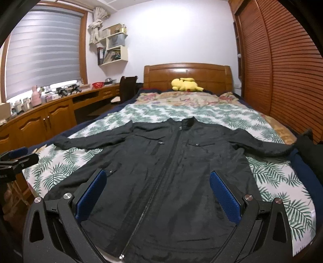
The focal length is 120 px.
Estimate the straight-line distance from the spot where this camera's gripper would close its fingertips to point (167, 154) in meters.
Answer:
0.299

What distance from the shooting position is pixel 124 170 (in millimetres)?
340

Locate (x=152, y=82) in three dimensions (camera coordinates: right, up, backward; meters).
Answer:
(-0.081, 0.848, -1.933)

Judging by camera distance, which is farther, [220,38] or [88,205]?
[220,38]

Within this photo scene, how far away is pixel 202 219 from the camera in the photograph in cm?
18.0

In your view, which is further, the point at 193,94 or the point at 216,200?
the point at 193,94

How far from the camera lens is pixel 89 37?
1.441 metres

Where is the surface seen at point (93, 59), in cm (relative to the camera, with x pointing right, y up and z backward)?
(-117.4, 136.2, -175.6)

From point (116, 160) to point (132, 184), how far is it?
14.1 centimetres

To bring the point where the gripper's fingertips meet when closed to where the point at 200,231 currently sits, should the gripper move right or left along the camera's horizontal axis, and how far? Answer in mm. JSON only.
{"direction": "right", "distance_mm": 72}

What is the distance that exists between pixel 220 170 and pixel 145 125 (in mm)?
440

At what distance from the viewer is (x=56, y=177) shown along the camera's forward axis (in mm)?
275

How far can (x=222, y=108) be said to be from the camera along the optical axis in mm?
919

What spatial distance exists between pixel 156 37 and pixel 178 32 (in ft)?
1.258

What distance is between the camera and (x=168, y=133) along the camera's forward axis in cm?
57.9

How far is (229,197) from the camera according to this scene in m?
0.069

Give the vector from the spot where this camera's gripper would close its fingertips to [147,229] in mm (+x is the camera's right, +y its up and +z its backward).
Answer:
(-19, -132, -43)

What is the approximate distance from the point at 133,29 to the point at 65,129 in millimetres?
2070

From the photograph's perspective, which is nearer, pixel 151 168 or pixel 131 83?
pixel 151 168

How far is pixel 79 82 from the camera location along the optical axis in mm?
1628

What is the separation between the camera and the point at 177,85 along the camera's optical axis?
165.1cm

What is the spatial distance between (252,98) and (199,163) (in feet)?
4.425

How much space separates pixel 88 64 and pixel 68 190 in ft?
7.291

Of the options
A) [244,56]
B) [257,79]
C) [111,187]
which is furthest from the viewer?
[244,56]

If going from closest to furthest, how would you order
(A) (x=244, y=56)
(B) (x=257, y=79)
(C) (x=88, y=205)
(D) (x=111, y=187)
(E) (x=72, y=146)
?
(C) (x=88, y=205)
(D) (x=111, y=187)
(E) (x=72, y=146)
(B) (x=257, y=79)
(A) (x=244, y=56)

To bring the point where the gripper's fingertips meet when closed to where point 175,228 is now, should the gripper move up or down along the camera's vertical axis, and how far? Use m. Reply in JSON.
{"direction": "down", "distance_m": 0.127}

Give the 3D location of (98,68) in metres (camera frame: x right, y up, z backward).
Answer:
(-1.130, 1.249, -1.940)
